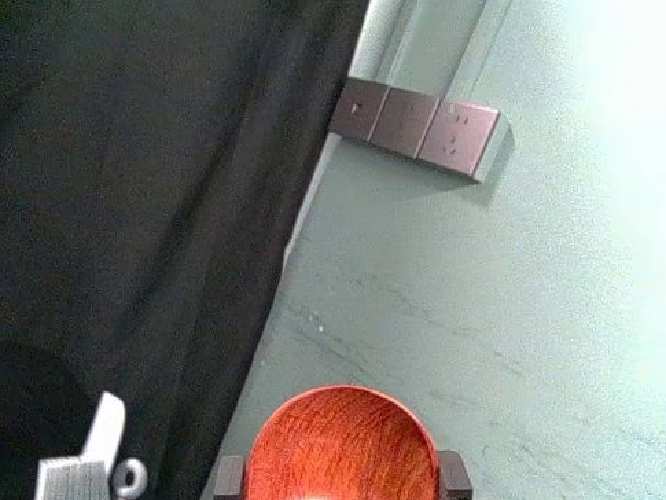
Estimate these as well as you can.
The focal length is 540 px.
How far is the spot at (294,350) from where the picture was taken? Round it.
0.90 m
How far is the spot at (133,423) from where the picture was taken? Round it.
0.93 m
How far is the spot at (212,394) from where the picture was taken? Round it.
0.93 m
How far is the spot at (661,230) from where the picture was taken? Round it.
0.60 m
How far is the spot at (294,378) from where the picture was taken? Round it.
0.90 m
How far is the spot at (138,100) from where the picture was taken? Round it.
0.76 m
